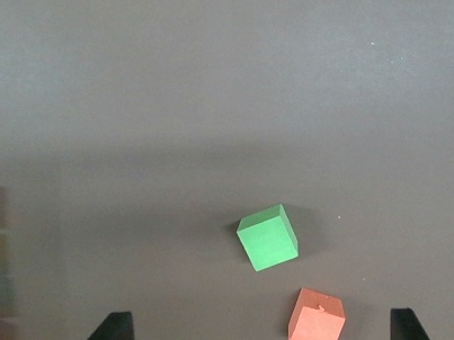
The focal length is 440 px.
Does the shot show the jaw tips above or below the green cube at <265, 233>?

Below.

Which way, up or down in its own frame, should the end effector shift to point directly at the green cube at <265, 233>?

Down.

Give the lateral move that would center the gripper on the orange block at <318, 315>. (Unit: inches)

1.9 inches right.

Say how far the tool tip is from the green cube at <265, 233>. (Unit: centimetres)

39.3 centimetres.

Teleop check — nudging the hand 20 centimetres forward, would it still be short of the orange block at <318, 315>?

Yep.

